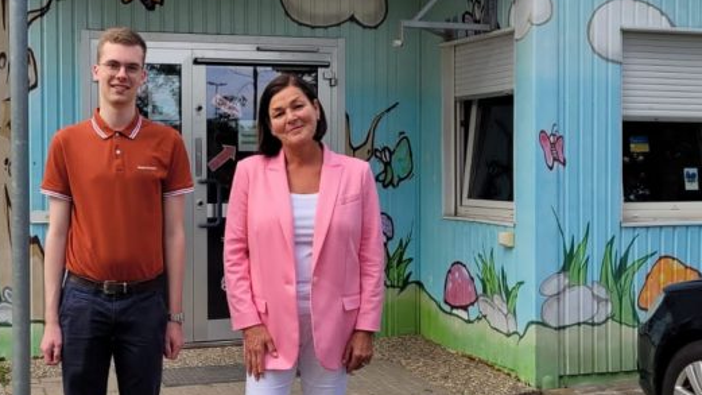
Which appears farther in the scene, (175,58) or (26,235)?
(175,58)

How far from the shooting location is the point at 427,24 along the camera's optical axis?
24.9 ft

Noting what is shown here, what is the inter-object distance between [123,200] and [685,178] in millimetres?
5531

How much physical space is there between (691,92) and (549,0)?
146 centimetres

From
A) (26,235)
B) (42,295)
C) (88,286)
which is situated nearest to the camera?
(88,286)

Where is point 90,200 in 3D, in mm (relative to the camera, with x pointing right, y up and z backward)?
(-960, -11, -3612)

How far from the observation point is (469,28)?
24.9 feet

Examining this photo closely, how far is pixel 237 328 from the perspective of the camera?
3789 mm

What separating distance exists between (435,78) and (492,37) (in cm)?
78

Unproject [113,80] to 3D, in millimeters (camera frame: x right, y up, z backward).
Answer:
(-876, 434, -3618)

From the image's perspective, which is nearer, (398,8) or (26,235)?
(26,235)

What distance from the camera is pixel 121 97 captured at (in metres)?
3.64

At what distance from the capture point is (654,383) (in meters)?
5.87

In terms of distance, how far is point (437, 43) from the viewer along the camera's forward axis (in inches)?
327

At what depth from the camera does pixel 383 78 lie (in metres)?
8.41

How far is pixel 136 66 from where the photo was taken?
3690 millimetres

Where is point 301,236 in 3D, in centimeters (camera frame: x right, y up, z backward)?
(-19, -15, -375)

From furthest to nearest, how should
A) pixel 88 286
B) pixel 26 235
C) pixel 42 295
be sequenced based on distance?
1. pixel 42 295
2. pixel 26 235
3. pixel 88 286

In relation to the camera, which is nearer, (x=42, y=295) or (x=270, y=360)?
(x=270, y=360)

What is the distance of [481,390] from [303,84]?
378cm

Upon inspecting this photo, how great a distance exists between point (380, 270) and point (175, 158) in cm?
90

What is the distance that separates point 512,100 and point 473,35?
0.60 metres

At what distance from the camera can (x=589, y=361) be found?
24.2 ft
